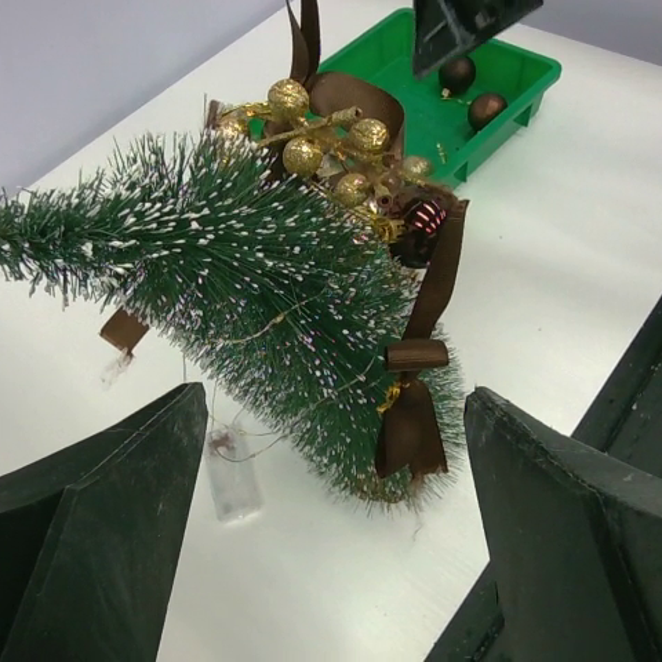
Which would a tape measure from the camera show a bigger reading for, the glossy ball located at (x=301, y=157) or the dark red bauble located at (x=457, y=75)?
The dark red bauble.
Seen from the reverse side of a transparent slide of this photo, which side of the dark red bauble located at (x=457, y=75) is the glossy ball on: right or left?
Right.
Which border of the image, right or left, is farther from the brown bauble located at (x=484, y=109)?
Left.
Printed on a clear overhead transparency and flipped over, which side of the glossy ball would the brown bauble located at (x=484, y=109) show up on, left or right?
Left.
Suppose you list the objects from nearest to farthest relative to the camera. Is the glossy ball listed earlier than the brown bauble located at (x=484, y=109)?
Yes.
